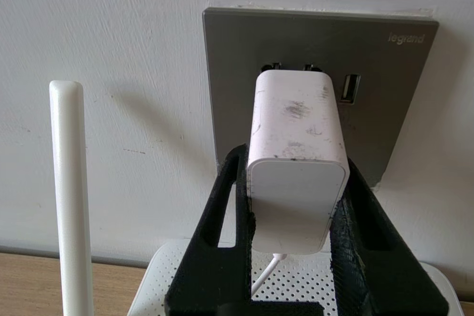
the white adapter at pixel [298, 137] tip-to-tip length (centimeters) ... 6.9
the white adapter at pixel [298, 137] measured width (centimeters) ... 2.9
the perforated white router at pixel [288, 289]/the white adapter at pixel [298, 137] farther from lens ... perforated white router
